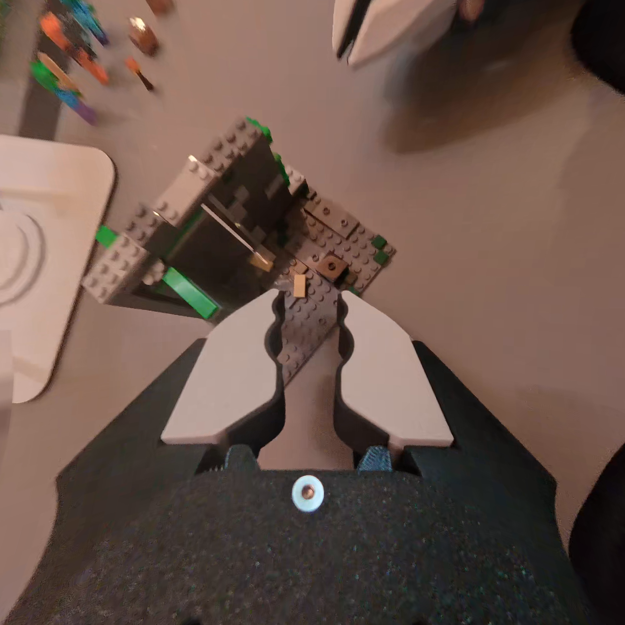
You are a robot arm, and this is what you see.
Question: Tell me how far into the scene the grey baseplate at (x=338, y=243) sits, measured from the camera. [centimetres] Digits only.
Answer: 19.0

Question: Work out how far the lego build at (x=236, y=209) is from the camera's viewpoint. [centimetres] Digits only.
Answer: 15.3

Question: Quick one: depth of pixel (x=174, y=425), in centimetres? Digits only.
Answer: 6.4

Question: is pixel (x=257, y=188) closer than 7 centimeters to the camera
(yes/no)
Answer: no

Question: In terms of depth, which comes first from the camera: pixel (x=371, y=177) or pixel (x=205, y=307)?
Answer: pixel (x=205, y=307)

